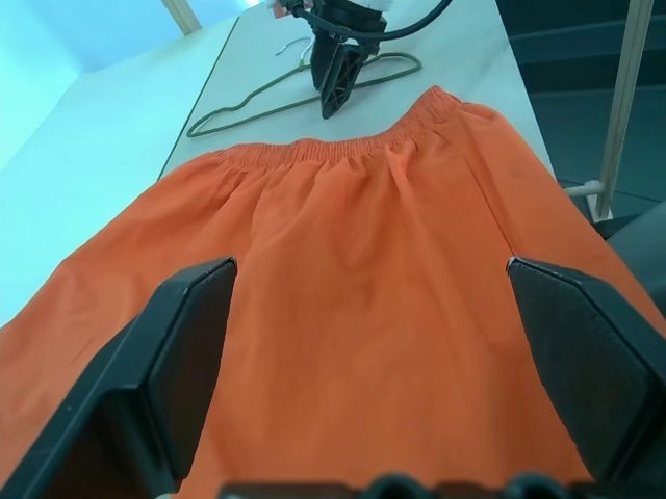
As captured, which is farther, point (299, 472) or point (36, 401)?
point (36, 401)

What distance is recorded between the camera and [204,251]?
12.98 inches

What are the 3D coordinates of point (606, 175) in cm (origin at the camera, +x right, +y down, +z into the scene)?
(56.9, -15.9, 84.3)

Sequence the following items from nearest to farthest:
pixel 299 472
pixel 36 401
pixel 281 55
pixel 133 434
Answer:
pixel 133 434, pixel 299 472, pixel 36 401, pixel 281 55

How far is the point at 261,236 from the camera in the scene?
30.0 cm

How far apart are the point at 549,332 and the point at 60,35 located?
40.39 inches

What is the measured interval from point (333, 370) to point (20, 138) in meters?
0.77

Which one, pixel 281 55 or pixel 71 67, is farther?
pixel 71 67

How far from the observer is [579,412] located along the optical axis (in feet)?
0.25

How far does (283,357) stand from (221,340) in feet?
0.50

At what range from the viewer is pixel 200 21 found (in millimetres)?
757

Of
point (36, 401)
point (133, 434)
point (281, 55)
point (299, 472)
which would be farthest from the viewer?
point (281, 55)

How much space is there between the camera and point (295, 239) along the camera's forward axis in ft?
0.93

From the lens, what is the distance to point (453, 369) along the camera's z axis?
7.58 inches

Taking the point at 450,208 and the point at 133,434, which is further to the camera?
the point at 450,208

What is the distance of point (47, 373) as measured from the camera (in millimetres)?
302

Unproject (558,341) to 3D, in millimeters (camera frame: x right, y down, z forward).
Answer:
(46, 18, 83)

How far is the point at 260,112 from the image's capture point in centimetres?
45.9

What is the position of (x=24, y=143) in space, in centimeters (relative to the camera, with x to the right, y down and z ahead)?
(-54.1, -19.0, 71.2)

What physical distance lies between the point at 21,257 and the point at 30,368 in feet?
0.75

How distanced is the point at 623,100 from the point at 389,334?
75.4cm

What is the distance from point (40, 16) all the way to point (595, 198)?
120.4cm

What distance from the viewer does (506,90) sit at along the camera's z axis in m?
0.32
